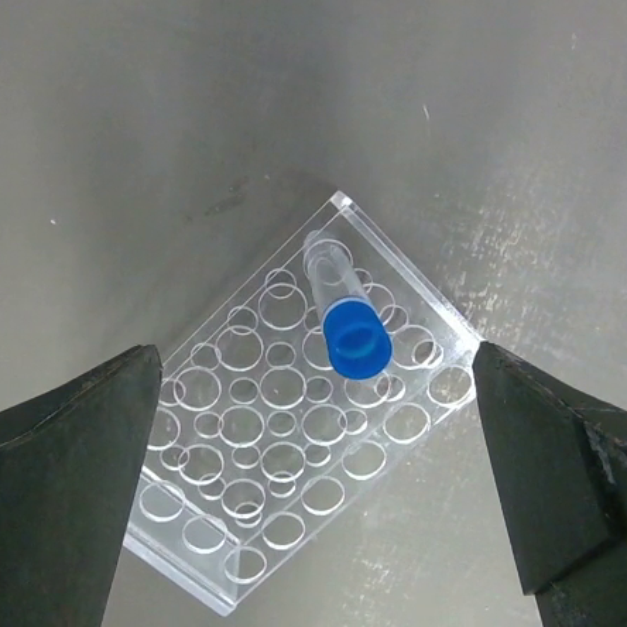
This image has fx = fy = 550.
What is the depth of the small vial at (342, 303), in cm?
12.1
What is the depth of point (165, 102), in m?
0.178
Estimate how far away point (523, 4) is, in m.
0.177
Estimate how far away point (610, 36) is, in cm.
18.1
